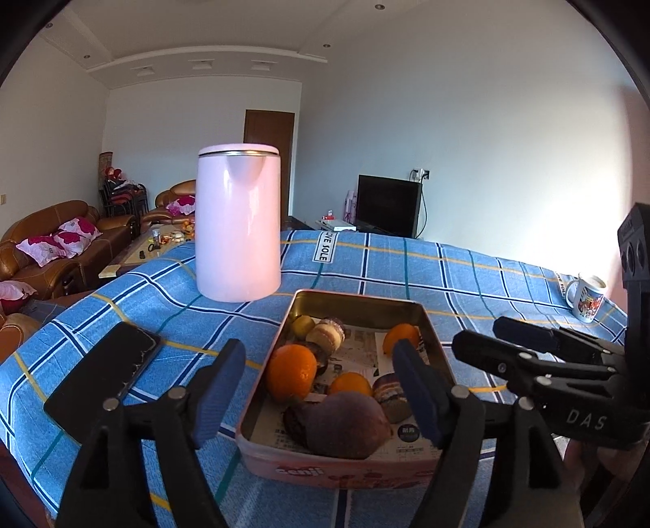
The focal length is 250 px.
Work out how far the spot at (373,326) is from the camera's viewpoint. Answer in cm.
29.9 centimetres
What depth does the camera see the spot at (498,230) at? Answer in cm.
116.4 centimetres
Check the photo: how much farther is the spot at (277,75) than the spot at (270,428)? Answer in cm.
300.4 centimetres
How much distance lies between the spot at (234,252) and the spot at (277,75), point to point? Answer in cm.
449.4 centimetres
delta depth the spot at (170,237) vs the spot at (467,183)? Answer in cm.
31.2 centimetres
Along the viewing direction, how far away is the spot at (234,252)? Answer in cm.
31.8 centimetres
